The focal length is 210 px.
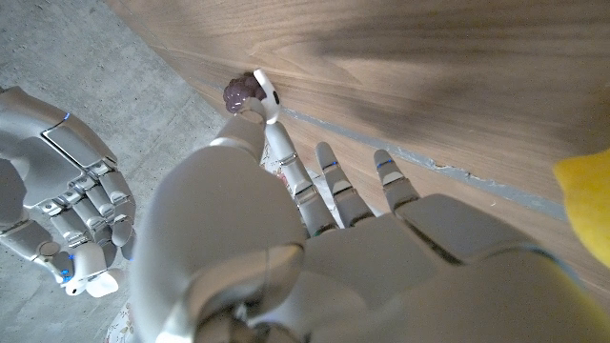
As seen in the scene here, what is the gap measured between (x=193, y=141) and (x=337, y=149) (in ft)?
2.50

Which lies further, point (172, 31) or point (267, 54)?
point (172, 31)

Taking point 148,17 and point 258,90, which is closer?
point 258,90

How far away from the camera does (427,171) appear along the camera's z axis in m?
0.21

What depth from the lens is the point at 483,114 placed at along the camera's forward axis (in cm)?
12.3

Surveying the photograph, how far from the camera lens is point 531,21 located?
0.260ft

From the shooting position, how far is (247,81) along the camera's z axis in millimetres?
289

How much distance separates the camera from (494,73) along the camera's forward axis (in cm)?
10.1

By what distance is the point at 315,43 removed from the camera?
0.17m

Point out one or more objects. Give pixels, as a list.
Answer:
- small white AirPod (270,97)
- case (91,282)

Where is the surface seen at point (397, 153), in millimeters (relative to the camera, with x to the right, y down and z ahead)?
(102, -22, 220)

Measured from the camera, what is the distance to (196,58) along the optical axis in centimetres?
42.6

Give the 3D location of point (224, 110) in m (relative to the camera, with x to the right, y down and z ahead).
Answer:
(-0.271, -0.216, 0.759)

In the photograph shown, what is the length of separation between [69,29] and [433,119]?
2.920ft

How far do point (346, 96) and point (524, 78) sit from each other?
120 millimetres

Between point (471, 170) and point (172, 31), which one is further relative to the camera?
point (172, 31)

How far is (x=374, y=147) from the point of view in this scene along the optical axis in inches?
9.64
